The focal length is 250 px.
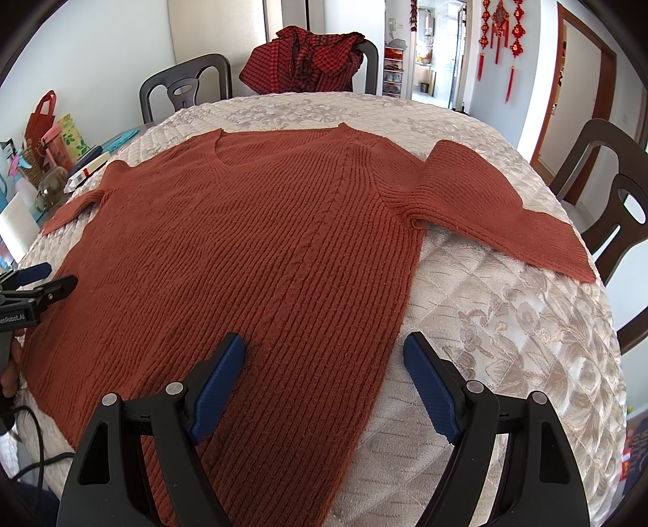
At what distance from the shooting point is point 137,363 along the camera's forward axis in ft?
0.352

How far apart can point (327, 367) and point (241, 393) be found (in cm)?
4.2

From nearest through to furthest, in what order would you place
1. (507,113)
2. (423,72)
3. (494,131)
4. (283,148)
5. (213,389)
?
(213,389) < (283,148) < (494,131) < (507,113) < (423,72)

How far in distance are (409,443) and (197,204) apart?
0.228m

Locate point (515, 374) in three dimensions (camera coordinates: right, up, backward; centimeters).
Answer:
(11.1, -5.8, -10.3)

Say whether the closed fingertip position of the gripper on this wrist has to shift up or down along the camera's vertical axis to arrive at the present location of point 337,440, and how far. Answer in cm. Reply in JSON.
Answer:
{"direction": "down", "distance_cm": 3.6}

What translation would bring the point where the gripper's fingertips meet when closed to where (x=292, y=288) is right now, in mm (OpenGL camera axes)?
(-17, 28, -7)

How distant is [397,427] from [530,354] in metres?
0.097

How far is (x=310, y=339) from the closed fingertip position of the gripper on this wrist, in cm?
1.3

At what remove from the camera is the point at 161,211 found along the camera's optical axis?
19.5cm

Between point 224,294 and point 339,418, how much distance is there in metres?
0.091

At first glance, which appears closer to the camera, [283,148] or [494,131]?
[283,148]

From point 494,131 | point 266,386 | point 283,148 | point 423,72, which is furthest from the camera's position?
point 423,72

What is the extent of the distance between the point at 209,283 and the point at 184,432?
100 millimetres

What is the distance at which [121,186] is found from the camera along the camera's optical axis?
237 millimetres

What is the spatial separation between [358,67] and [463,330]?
877 millimetres

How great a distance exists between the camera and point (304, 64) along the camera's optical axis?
0.619 m

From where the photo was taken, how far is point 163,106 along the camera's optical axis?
66.9 centimetres

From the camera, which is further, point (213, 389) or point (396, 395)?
point (396, 395)

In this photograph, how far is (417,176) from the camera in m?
0.202

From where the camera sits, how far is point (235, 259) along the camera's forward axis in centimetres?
15.1

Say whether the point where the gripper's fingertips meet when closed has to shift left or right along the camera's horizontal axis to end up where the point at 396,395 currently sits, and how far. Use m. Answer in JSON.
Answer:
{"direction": "right", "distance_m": 0.034}

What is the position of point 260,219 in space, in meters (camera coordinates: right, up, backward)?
(-0.044, 0.039, -0.174)

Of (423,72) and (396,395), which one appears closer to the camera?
(396,395)

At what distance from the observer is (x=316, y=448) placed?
88 millimetres

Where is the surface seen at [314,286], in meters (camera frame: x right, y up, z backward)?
(-0.004, -0.007, -0.136)

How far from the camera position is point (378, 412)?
0.101 meters
